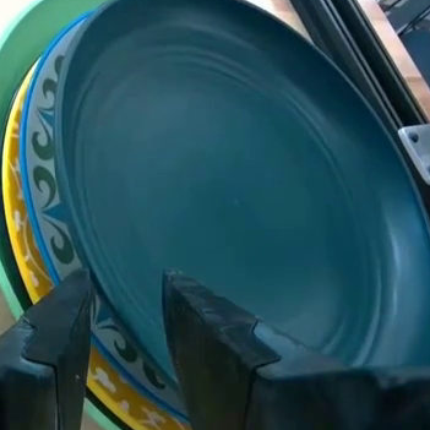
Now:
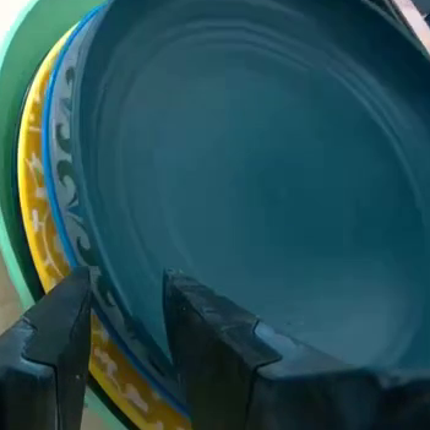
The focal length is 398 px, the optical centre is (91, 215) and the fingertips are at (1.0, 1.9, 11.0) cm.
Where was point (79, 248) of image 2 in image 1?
[52, 246]
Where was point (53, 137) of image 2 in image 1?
[29, 145]
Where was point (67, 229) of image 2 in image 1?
[42, 229]
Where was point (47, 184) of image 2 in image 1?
[23, 188]
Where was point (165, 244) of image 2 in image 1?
[134, 243]
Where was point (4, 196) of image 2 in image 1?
out of view
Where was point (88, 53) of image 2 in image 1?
[69, 66]
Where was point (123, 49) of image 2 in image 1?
[99, 66]
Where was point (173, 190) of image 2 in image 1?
[142, 194]
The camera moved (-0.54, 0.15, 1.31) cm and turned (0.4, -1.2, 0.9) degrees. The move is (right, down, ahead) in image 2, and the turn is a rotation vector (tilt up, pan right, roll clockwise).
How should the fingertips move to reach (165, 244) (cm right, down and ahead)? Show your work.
In image 1: (134, 243)
Lens distortion: small
Corrected for the turn = (134, 243) rotated by (-0.4, 1.2, -0.9) degrees = (143, 245)
Shift in x = 143 - 165 = -22 px
Pixels from centre = 143 - 91 = 52 px
Depth = (focal length × move right - pixels from centre × move ahead) / shift = (398 × (-0.54) - 52 × 1.31) / (-22) = (-214.92 - 68.12) / (-22) = -283.04 / (-22) = 12.9 cm
Right of the camera = (x - centre x) × depth / focal length = (165 - 91) × 12.9 / 398 = 2.4 cm
Down from the camera = (y - centre y) × depth / focal length = (244 - 215) × 12.9 / 398 = 0.9 cm
From the fingertips = (right, down, depth) - fingertips = (2.4, 0.9, 12.9) - (1.0, 1.9, 11.0) = (1.4, -1.0, 1.9) cm
Is that point where the fingertips would close? no
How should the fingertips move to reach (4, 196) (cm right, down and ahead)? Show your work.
In image 1: out of view, so can't triangulate
Depth by eye ≈ 11.8 cm
Right of the camera = (x - centre x) × depth / focal length = (4 - 91) × 11.8 / 398 = -2.6 cm
Down from the camera = (y - centre y) × depth / focal length = (196 - 215) × 11.8 / 398 = -0.6 cm
From the fingertips = (right, down, depth) - fingertips = (-2.6, -0.6, 11.8) - (1.0, 1.9, 11.0) = (-3.6, -2.5, 0.8) cm
Is that point where the fingertips would close? no
